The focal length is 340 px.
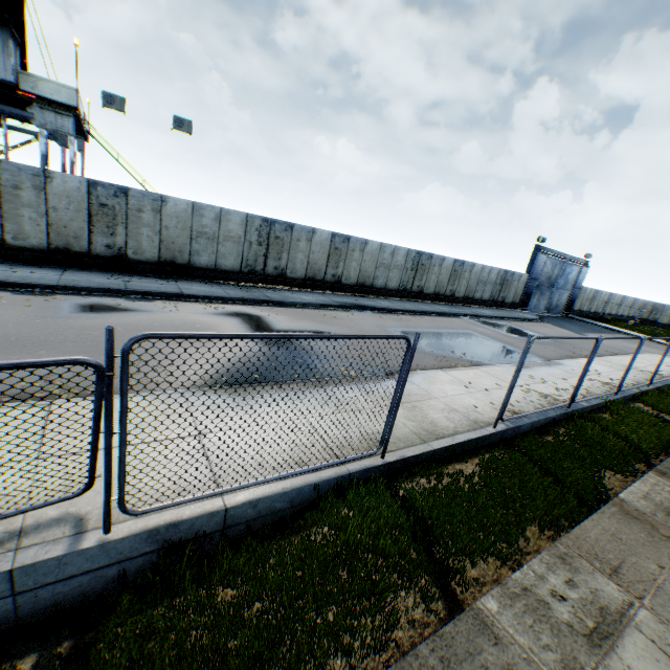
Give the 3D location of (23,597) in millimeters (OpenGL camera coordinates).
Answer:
(-2873, -2419, -3090)

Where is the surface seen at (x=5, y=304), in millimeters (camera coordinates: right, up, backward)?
(-8799, 825, -8953)

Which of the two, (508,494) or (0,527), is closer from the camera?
(0,527)

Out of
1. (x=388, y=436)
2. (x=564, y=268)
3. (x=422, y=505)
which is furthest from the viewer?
(x=564, y=268)

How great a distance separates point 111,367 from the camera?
2.89m

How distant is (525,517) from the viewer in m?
5.02

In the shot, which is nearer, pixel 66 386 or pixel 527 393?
pixel 66 386

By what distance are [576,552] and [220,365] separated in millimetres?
7301

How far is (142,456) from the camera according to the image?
4.51 meters

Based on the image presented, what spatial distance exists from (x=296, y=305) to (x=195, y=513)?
1234 centimetres

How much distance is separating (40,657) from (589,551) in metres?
6.09

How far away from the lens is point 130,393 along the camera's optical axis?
6.21m

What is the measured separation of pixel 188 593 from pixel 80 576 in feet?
3.63

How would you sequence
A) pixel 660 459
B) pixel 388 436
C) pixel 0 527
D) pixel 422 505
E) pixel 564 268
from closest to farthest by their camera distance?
pixel 0 527, pixel 422 505, pixel 388 436, pixel 660 459, pixel 564 268

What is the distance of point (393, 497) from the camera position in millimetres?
4922

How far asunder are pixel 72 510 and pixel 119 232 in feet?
43.1

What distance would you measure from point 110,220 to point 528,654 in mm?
16625

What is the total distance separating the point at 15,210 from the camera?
465 inches

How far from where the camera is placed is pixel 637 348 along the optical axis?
36.4 ft

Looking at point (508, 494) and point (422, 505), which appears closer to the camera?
point (422, 505)

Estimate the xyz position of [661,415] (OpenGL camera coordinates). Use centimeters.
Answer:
(1100, -270, -1130)

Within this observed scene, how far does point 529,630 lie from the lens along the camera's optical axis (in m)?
3.36

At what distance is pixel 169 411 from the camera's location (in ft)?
18.3
